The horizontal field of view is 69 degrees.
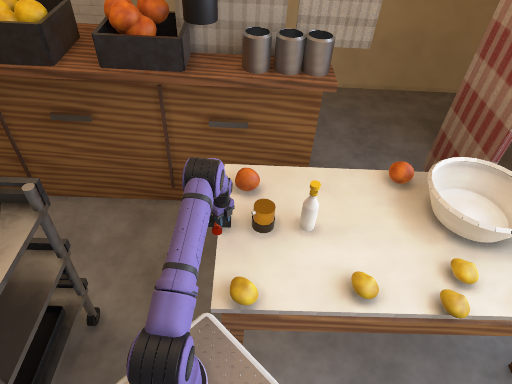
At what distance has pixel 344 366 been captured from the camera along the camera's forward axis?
1965 mm

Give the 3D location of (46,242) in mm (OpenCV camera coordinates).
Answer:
(-922, 222, 1638)

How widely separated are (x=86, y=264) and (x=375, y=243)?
1.754 meters

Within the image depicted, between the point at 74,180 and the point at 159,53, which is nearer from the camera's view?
the point at 159,53

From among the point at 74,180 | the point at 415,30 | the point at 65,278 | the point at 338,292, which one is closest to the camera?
the point at 338,292

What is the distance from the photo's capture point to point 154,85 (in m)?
2.147

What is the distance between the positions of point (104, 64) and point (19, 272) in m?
1.130

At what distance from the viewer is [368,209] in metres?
1.805

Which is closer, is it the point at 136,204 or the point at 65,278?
the point at 65,278

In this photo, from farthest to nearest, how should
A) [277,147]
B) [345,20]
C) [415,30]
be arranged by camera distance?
[415,30], [277,147], [345,20]

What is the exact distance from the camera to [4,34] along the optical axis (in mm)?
1887

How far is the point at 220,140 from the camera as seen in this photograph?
7.916 ft

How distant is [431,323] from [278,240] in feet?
2.216

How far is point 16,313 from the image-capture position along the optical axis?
1.447 metres

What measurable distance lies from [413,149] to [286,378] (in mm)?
2403

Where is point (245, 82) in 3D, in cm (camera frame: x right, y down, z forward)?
(-5.7, -59.6, 202.6)

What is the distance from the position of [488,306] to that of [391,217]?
52.7 centimetres

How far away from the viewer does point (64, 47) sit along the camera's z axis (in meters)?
2.110

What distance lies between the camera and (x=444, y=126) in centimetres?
238.9

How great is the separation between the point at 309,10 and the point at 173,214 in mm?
1597

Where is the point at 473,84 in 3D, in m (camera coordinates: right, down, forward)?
(1.227, -0.607, 2.100)

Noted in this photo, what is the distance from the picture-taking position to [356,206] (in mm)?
1816

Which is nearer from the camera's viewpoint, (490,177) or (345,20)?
(490,177)
